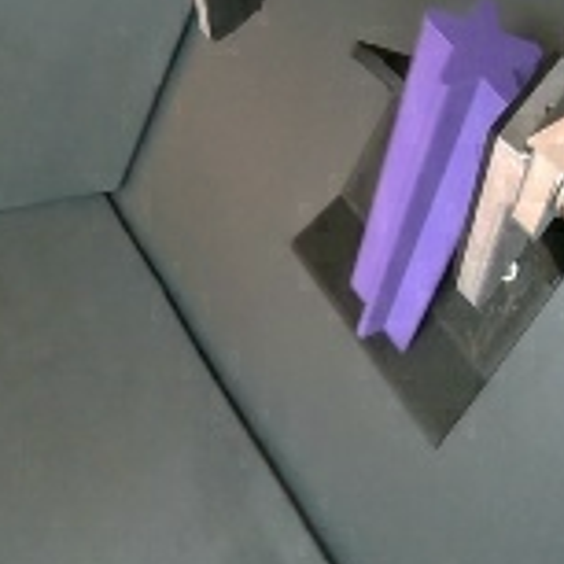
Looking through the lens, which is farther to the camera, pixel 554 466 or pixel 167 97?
pixel 167 97

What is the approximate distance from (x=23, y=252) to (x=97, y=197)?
0.065 meters

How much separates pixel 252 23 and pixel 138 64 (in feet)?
0.312

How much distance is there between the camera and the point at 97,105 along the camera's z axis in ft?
1.434

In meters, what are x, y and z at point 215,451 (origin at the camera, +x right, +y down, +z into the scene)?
(-0.046, 0.089, 0.416)

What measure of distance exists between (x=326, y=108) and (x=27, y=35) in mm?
222

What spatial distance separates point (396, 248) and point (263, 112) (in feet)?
0.528

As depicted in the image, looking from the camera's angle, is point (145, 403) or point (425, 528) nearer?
point (425, 528)

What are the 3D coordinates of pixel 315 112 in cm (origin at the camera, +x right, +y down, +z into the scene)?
(2.2, -8.1, 36.3)

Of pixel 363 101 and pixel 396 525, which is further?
pixel 396 525

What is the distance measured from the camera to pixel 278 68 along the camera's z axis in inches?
14.75

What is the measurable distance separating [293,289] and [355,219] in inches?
2.60

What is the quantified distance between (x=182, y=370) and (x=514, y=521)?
0.240 m

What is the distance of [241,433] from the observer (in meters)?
0.418

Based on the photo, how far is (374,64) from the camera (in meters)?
0.263

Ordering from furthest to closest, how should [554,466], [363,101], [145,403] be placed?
[145,403], [363,101], [554,466]

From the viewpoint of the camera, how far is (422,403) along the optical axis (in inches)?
12.14

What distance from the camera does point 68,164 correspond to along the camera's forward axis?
0.461m

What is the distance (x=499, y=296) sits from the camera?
0.992ft

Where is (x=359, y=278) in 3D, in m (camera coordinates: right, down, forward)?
(0.043, -0.002, 0.316)

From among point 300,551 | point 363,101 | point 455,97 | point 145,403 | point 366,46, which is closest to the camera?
point 455,97

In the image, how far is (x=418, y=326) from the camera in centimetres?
32.4

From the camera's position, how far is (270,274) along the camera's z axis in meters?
0.399
